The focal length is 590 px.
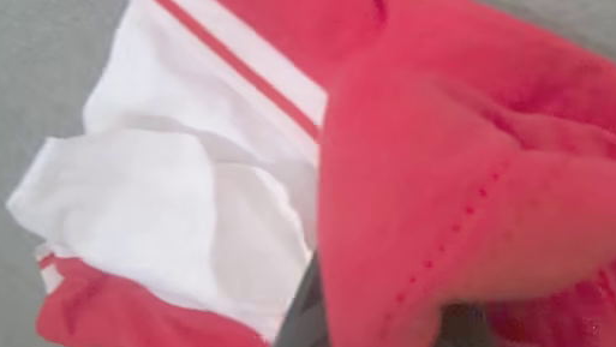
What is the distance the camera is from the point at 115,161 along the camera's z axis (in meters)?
0.176

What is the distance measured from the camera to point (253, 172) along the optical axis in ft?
0.526

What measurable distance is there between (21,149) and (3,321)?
2.93 inches

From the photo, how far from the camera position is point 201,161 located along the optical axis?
0.164 meters

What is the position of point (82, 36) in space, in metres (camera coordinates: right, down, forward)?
(-0.092, -0.057, 0.249)

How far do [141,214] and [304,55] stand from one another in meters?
0.063

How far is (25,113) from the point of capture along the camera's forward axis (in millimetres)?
268

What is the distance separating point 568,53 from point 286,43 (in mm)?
73

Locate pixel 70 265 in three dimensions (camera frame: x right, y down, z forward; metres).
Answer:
(-0.079, 0.031, 0.211)

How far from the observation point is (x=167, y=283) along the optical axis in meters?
0.168

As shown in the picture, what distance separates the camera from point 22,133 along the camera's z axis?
0.269 meters

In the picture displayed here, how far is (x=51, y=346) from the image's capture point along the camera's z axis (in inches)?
10.11

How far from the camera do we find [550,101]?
137 mm

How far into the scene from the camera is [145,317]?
0.195 meters

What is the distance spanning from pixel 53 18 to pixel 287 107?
6.03 inches

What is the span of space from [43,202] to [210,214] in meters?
0.059

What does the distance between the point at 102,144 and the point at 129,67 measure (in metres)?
0.024

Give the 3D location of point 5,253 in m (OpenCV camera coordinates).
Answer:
(-0.131, 0.034, 0.275)
